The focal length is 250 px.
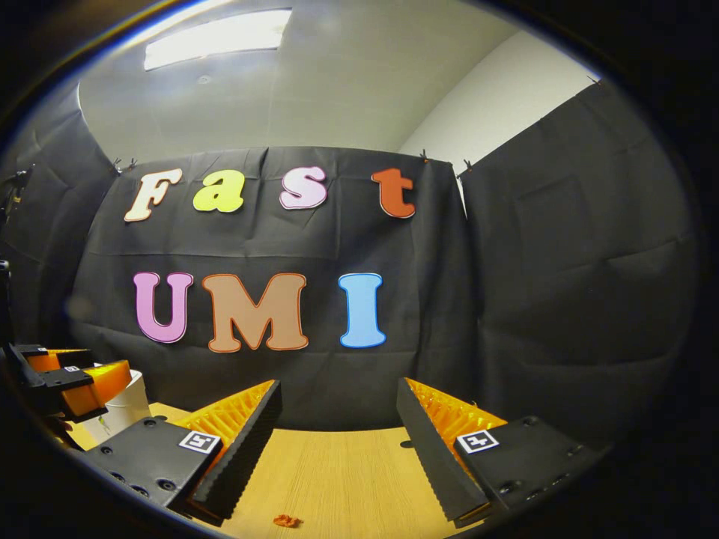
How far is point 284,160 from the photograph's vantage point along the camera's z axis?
982mm

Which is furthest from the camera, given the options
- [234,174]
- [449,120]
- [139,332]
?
[449,120]

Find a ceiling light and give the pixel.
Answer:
(214, 37)

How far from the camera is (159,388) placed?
59.1cm

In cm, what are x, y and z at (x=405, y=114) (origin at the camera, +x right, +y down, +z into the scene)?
(45.3, -157.1, 175.8)

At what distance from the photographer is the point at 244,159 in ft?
3.138

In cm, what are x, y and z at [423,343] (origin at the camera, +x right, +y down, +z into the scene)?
(22.2, 27.4, 77.9)

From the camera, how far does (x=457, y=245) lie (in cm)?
89.3

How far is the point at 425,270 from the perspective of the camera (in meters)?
0.844

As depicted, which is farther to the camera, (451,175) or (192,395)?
(451,175)

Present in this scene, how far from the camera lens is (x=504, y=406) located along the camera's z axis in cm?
62.4

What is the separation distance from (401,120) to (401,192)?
1511 mm

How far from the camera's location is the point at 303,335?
0.747m

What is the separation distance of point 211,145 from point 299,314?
2018 mm

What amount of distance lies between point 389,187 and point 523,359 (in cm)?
86.9

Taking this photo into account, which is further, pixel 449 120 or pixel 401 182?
pixel 449 120

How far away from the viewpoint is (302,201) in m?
0.897

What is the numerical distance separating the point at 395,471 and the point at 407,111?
253.3 cm
